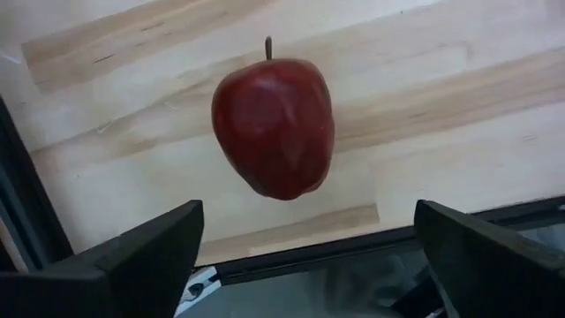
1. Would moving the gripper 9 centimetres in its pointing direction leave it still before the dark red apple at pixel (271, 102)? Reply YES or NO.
NO
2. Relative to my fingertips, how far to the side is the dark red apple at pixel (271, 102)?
1.7 centimetres left
